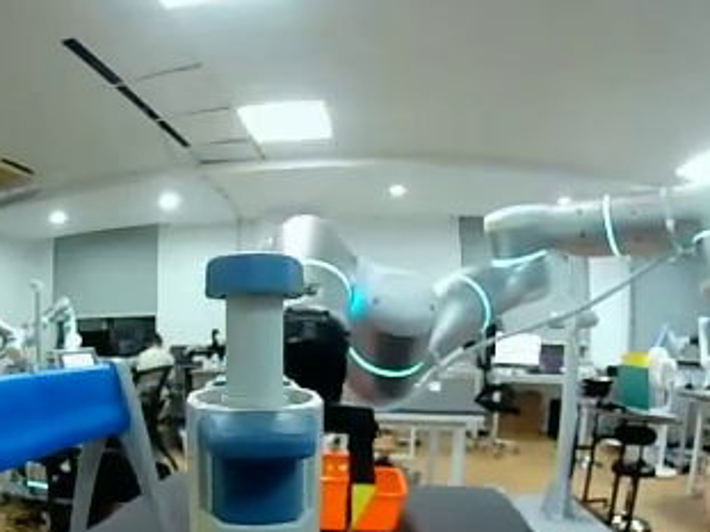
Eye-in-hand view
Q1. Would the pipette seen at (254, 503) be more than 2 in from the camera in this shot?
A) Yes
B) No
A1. A) Yes

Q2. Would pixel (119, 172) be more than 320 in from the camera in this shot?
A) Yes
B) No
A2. B) No

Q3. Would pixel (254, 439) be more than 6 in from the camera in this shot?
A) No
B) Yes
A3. A) No

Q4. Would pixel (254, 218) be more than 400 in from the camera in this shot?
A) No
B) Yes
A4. A) No

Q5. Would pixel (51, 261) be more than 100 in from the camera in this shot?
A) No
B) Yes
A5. B) Yes

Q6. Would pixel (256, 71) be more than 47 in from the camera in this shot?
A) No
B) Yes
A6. B) Yes

